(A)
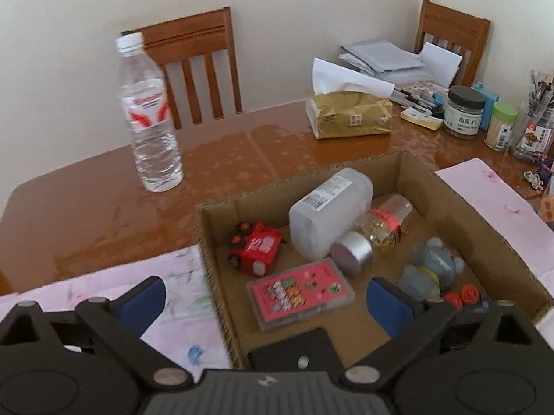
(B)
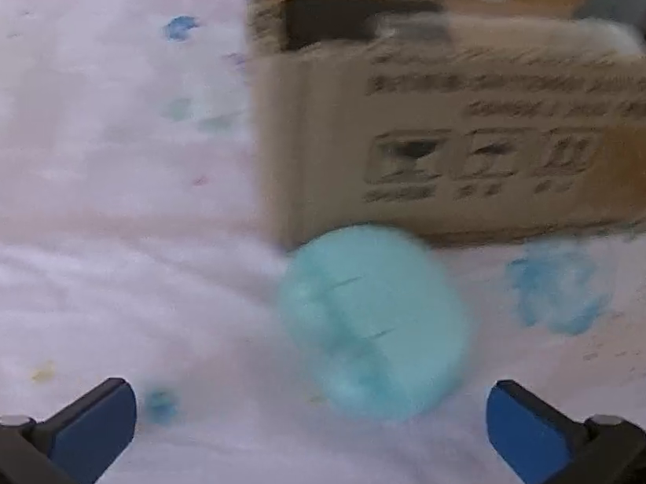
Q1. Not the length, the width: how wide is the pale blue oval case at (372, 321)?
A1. 45 mm

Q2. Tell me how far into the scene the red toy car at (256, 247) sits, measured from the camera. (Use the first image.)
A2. 304 mm

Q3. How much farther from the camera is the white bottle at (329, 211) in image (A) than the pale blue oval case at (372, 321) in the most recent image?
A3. 142 mm

